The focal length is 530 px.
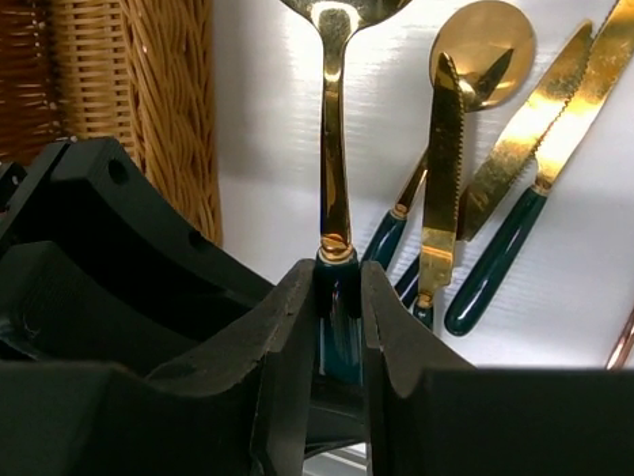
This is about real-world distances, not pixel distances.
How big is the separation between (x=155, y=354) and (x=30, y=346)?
3.2cm

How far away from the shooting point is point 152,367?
136 millimetres

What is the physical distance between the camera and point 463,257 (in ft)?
0.818

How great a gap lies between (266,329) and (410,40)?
176mm

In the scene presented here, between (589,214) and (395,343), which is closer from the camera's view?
(395,343)

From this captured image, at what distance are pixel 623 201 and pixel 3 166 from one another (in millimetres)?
219

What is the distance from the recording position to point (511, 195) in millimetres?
230

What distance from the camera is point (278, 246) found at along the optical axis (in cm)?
29.9

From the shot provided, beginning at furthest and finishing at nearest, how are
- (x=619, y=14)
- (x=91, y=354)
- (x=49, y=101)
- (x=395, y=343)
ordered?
1. (x=49, y=101)
2. (x=619, y=14)
3. (x=91, y=354)
4. (x=395, y=343)

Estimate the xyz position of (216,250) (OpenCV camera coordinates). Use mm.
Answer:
(-31, 4, 168)

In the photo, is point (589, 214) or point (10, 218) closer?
point (10, 218)

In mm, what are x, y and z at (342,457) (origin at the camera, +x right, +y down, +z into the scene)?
(16, 131, 327)

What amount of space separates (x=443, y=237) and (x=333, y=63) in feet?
0.431

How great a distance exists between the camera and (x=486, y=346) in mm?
258

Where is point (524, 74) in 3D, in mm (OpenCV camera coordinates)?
(86, -67, 209)

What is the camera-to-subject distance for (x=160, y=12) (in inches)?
9.24

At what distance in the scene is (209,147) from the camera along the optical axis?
0.289 meters

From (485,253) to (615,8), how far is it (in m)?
0.113

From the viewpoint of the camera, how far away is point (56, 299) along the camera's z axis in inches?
4.67

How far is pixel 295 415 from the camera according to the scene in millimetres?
100

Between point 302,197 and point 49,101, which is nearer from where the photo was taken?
point 302,197

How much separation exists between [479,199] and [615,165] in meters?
0.057

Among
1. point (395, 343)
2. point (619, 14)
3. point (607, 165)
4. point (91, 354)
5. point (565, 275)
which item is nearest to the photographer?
point (395, 343)
